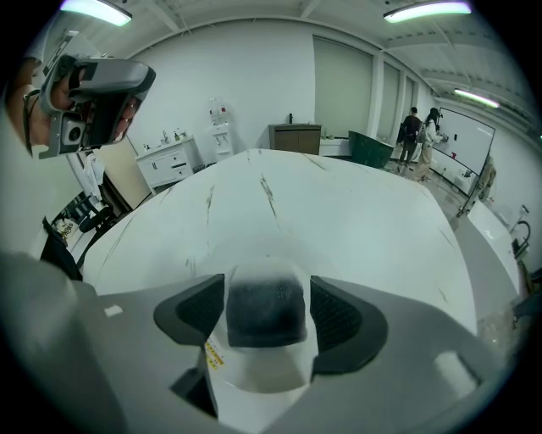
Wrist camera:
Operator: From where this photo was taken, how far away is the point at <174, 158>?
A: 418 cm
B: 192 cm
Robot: B
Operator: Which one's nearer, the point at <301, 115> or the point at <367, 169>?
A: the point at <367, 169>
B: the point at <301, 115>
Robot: A
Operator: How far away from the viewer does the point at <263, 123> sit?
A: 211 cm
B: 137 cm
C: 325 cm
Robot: A
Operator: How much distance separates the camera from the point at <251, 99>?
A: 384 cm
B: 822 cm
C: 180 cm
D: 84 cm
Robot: C
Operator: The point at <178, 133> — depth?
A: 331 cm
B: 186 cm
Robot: B
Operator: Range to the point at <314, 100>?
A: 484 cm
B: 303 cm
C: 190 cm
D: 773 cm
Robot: C
